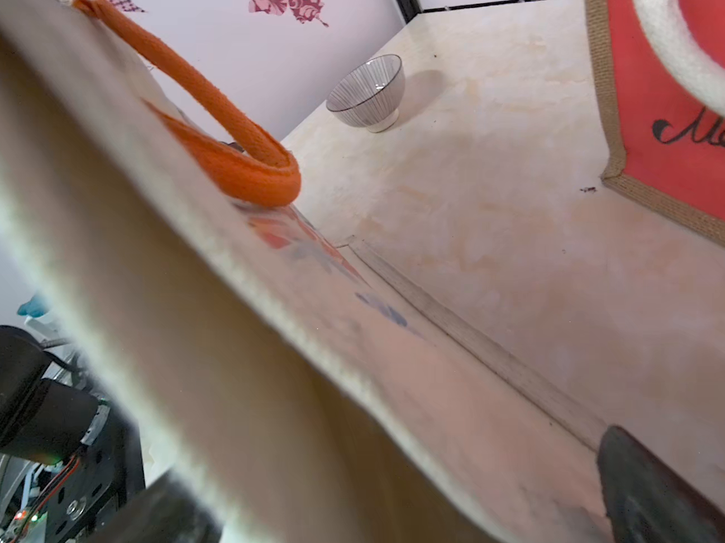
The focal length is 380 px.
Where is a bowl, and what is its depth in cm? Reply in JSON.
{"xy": [370, 105], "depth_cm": 46.3}
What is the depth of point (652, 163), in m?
0.26
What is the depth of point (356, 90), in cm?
54.1
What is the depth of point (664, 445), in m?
0.19
